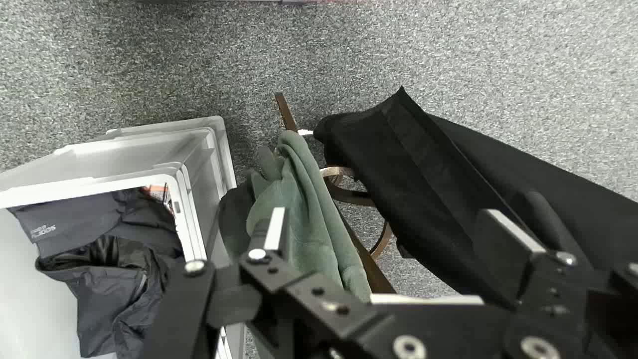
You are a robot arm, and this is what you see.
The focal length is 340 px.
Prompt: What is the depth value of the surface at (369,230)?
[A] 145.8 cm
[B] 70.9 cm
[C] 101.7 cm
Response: A

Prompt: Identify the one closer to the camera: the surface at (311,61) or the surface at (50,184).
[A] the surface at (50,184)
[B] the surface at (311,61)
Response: A

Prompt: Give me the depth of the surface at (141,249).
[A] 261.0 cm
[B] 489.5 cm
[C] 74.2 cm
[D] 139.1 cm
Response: C

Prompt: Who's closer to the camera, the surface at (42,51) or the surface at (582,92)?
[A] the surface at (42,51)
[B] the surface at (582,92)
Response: A

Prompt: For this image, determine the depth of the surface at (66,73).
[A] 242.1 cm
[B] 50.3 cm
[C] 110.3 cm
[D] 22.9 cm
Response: C

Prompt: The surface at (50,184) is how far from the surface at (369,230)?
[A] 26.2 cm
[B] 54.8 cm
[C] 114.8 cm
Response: C

